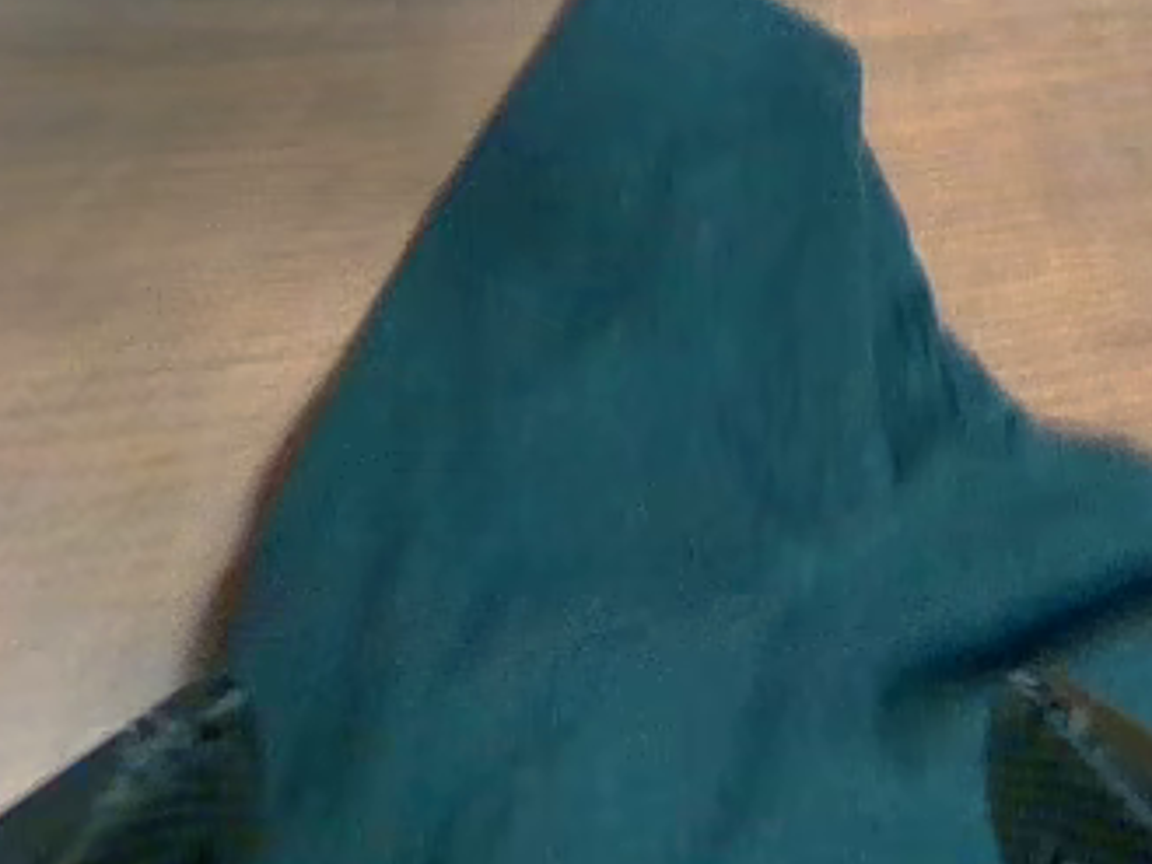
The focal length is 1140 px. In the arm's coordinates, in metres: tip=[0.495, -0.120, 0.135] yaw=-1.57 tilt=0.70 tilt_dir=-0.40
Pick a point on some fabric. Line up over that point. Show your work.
Fabric: pixel (677, 543)
Spot straight below the gripper: (401, 617)
Error right in the picture ≈ 0.056 m
Error up in the picture ≈ 0.015 m
Picture right, in the arm's axes = (cos(yaw), sin(yaw)) = (cos(-1.57), sin(-1.57)) = (0.001, -1.000)
Picture up, in the arm's axes = (-sin(yaw), cos(yaw)) = (1.000, 0.001)
Move = error right · picture right + error up · picture up = 0.056 · (0.001, -1.000) + 0.015 · (1.000, 0.001) = (0.015, -0.056) m
Target = tip + move = (0.495, -0.120) + (0.015, -0.056) = (0.510, -0.176) m
Distance to move = √(0.015² + (-0.056)²) = 0.058 m
Already lined up (within 0.02 m)? 0.058 ≥ 0.02, so no
